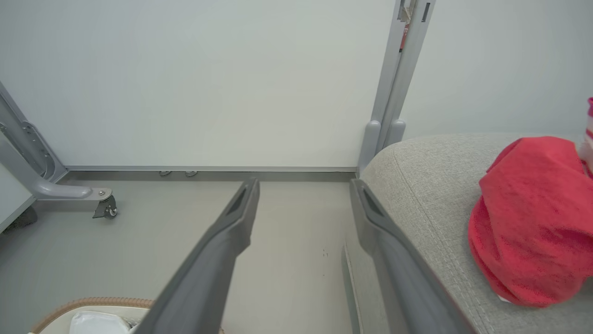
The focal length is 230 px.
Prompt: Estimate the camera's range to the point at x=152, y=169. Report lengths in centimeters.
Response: About 70 cm

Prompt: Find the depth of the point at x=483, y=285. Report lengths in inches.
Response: About 7 in

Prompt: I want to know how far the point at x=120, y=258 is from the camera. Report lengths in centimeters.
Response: About 55 cm

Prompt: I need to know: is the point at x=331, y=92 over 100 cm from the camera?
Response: No

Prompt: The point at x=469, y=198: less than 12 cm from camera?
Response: No

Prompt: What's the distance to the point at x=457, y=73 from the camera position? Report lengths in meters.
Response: About 0.53 m

